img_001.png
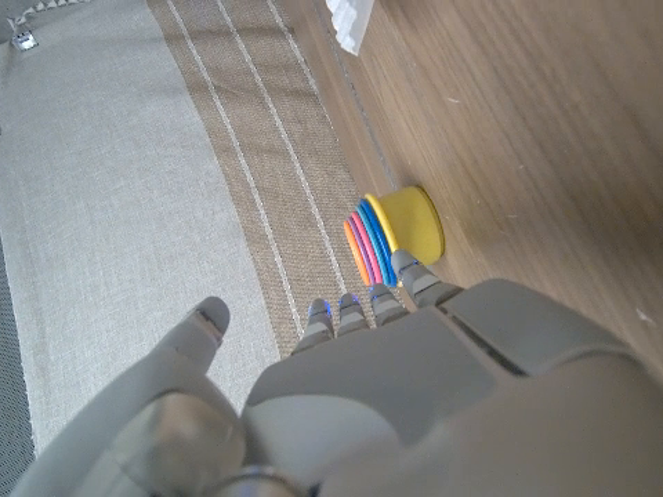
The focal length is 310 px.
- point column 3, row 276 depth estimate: 54.1 inches
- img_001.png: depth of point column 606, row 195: 3.9 inches
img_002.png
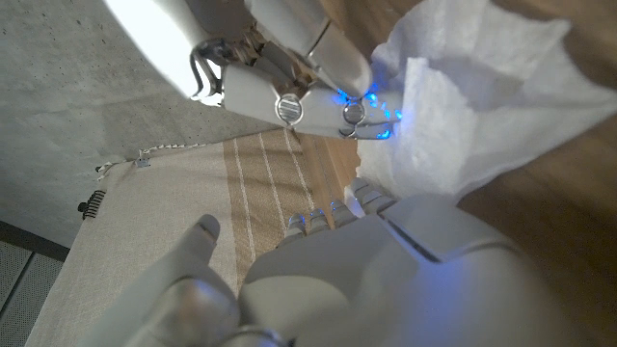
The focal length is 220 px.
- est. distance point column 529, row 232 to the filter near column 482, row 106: 1.8 inches
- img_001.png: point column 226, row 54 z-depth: 30.5 inches
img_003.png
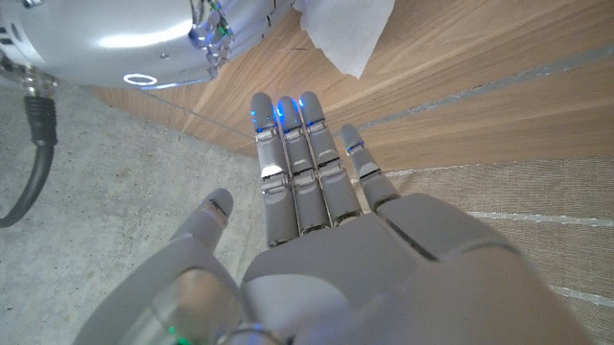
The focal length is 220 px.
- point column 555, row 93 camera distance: 9.8 inches
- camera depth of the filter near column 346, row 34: 8.4 inches
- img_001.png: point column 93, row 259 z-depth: 27.5 inches
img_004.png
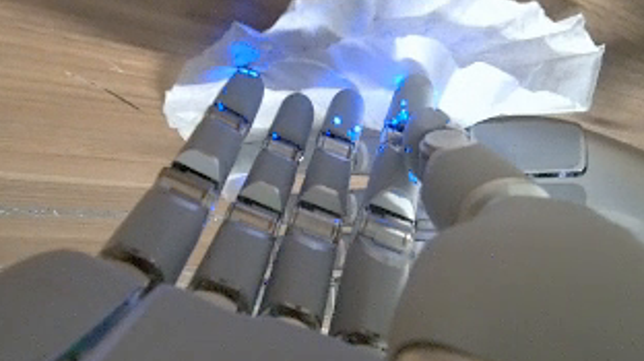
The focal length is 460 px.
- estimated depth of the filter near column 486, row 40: 6.2 inches
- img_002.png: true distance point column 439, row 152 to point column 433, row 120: 0.6 inches
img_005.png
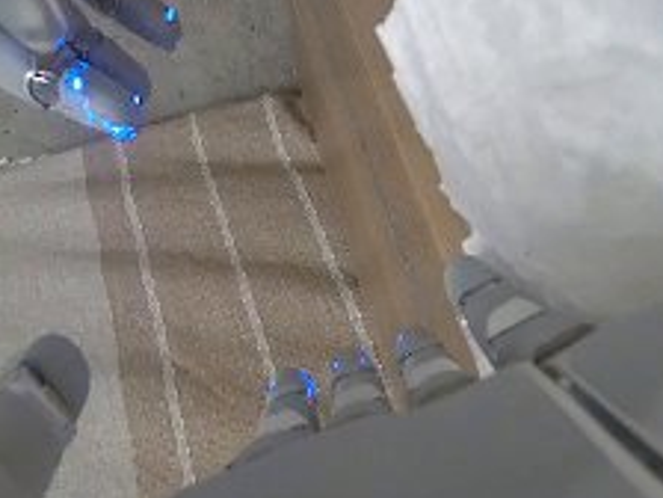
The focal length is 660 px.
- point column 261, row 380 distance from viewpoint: 28.5 inches
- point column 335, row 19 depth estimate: 21.4 inches
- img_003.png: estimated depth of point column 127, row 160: 26.1 inches
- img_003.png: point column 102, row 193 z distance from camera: 24.6 inches
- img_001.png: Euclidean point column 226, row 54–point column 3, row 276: 57.1 inches
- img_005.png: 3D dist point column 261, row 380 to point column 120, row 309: 8.3 inches
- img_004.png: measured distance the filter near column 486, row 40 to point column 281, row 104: 2.8 inches
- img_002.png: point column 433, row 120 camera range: 3.9 inches
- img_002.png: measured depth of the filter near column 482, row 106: 3.3 inches
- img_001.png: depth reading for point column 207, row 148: 28.5 inches
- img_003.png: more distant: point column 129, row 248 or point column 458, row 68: point column 129, row 248
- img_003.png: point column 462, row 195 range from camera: 19.6 inches
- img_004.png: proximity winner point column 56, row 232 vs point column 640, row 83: point column 640, row 83
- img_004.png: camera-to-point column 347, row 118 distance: 5.7 inches
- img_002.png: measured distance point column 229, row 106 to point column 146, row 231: 32.2 inches
